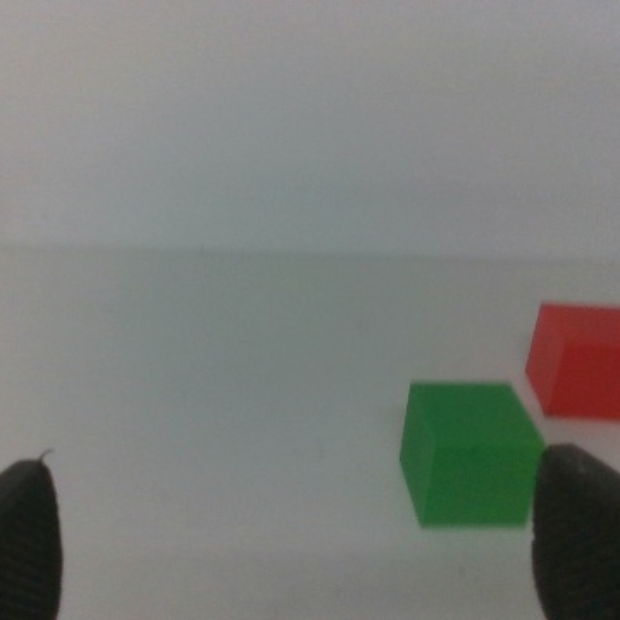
Operator: how much further forward from the fingertips to the green cube
Robot: ~19.5 cm.
